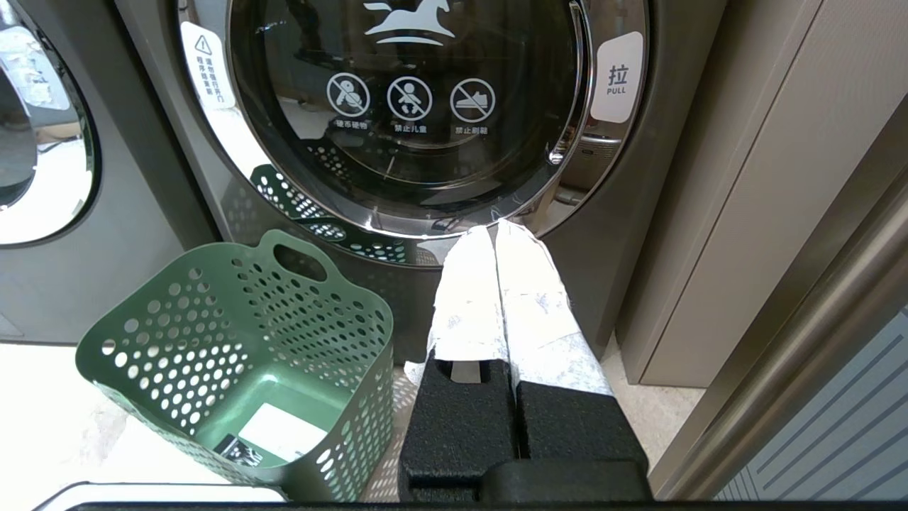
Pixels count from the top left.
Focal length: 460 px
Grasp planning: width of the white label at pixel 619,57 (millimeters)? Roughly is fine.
Around 49 mm across.
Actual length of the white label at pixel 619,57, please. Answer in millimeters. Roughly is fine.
Looks like 94 mm.
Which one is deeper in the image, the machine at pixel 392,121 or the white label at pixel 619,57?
I'd go with the machine.
